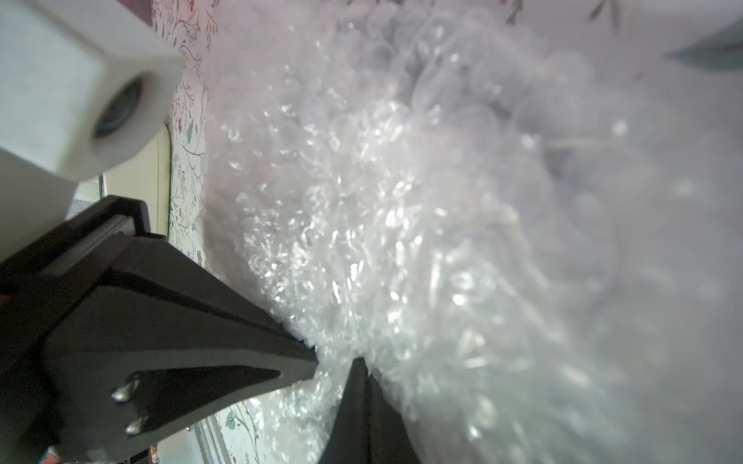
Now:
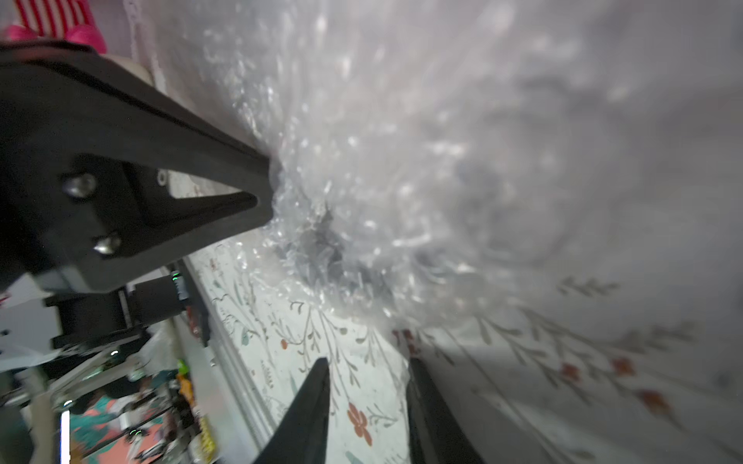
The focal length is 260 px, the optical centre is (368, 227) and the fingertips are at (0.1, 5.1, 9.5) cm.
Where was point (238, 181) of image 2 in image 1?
[275, 364]
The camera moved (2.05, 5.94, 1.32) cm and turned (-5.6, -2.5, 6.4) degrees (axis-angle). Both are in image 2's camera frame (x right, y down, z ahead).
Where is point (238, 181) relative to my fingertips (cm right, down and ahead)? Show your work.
In image 1: (275, 364)
Lens distortion: small, but non-square pixels can throw off triangulation
Depth ~ 9.6 cm
Right of the camera = (x - centre x) * depth / focal length = (238 - 368) * 9.6 / 260 = -4.8 cm
Down from the camera = (y - centre y) * depth / focal length = (181 - 227) * 9.6 / 260 = -1.7 cm
From the fingertips = (right, down, depth) - fingertips = (-4.8, -1.7, 9.6) - (0.1, 5.1, 9.5) = (-4.9, -6.8, 0.1) cm
Would the fingertips close on that exact spot? no
